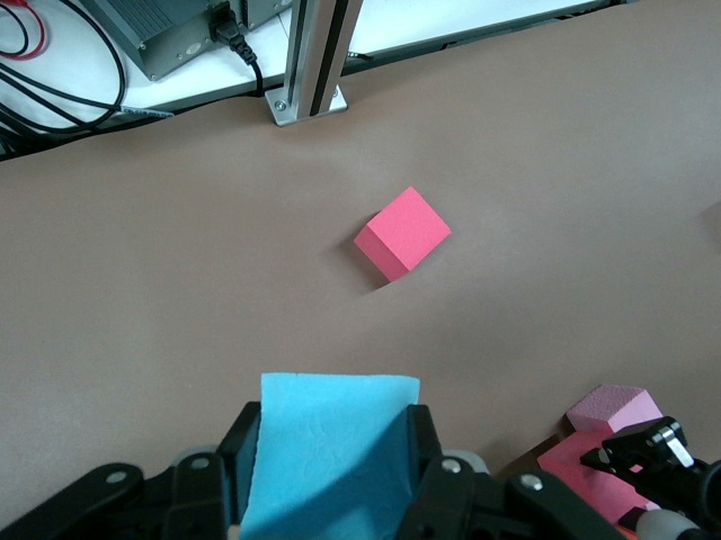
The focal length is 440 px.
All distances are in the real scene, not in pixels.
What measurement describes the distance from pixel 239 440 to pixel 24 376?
0.35 metres

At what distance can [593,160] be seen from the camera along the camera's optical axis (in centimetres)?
55.0

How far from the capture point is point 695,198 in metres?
0.58

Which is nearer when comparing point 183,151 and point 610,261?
point 183,151

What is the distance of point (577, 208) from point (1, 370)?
0.61 meters

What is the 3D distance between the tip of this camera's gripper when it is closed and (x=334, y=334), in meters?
0.27

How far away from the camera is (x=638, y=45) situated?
1.978 feet

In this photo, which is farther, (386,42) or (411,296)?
(386,42)

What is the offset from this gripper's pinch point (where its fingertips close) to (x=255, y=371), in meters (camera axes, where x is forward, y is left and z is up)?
(0.246, 0.092, -0.029)

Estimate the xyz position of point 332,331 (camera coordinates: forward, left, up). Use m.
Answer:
(0.434, 0.031, -0.056)

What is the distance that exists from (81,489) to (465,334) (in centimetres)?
40.6

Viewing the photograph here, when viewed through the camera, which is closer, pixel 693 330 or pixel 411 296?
pixel 411 296

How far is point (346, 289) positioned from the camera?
445 millimetres

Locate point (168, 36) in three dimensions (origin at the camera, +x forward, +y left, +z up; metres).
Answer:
(0.408, 0.184, 0.225)

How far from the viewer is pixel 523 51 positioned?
55.3cm

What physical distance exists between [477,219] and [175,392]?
358mm

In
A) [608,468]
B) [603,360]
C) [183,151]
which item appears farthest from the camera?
[603,360]

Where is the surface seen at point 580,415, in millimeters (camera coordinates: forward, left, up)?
(459, -230, -149)

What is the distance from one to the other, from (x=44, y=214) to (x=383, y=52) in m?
0.40

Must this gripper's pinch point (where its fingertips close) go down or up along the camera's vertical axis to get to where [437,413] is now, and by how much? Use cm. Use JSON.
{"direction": "down", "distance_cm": 8.0}

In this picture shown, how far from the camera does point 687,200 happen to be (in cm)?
57.5

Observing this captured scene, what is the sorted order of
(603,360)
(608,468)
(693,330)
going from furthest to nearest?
(693,330), (603,360), (608,468)

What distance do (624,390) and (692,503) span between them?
177 mm

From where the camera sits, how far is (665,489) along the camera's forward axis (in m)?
0.31

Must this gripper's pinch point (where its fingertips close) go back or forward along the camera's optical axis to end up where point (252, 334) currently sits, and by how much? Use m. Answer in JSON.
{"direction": "forward", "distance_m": 0.252}

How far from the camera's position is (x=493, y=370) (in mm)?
468

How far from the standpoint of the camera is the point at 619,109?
0.57 metres
